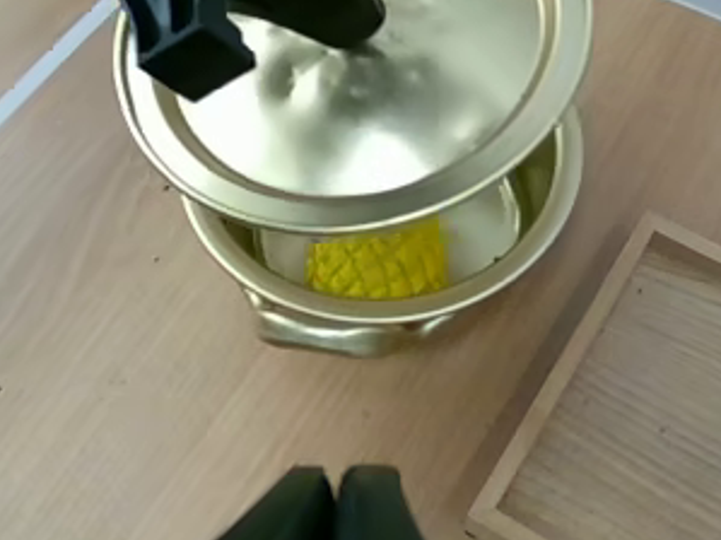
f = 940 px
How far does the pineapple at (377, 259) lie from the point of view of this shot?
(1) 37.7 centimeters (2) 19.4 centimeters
1
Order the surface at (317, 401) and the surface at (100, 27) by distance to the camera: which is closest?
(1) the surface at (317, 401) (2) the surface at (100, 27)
1
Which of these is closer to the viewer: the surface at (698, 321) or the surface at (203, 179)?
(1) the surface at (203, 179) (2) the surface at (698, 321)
1
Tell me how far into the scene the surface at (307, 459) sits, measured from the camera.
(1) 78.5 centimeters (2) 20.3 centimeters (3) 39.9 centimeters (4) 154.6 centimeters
3
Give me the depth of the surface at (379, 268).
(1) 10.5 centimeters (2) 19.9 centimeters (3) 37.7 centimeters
3
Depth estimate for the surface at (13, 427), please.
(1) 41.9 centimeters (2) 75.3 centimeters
1
